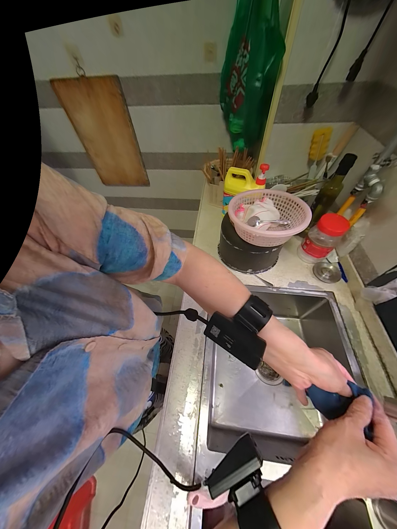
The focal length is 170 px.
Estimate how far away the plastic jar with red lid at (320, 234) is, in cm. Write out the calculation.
Edges: (340, 215), (305, 261)
Actual size ≈ 19.6 cm
Apparent size = √((340 − 305)² + (261 − 215)²) = 58 px
Distance = focal length × actual size ÷ apparent size = 170 × 19.6 ÷ 58 = 57.4 cm
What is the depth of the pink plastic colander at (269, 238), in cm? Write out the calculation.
Edges: (227, 213), (311, 213)
Actual size ≈ 23.4 cm
Apparent size = 311 − 227 = 84 px
Distance = focal length × actual size ÷ apparent size = 170 × 23.4 ÷ 84 = 47.4 cm
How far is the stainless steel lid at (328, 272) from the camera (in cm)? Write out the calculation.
Edges: (312, 272), (341, 272)
Actual size ≈ 9.8 cm
Apparent size = 341 − 312 = 29 px
Distance = focal length × actual size ÷ apparent size = 170 × 9.8 ÷ 29 = 57.4 cm
